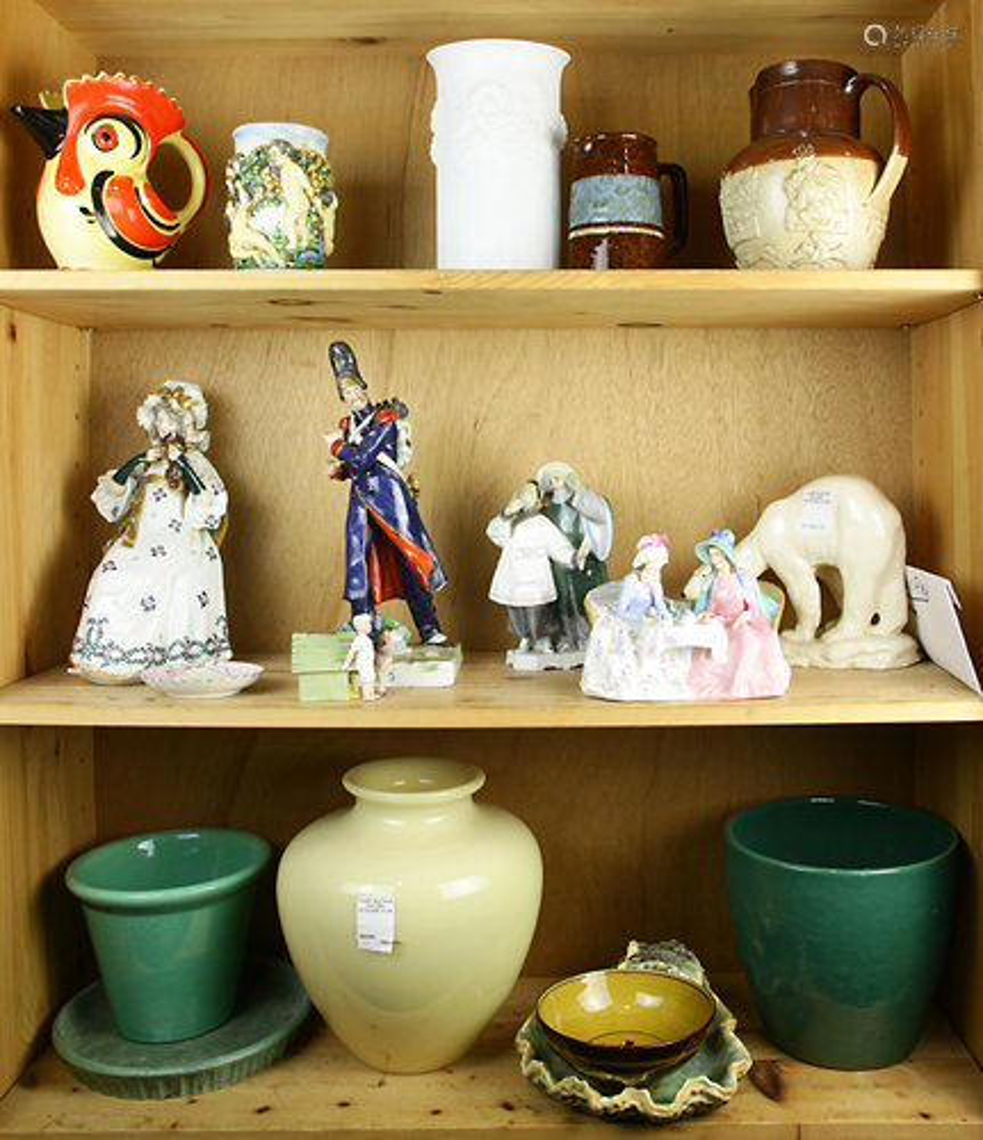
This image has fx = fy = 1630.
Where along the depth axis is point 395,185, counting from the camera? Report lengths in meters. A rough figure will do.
1.49 m

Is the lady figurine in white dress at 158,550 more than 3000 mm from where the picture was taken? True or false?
False

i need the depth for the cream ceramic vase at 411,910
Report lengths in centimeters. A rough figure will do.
131 cm

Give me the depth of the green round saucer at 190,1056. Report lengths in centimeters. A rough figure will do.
136 cm

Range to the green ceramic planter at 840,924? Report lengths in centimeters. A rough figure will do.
133 cm

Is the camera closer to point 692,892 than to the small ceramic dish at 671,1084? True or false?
False

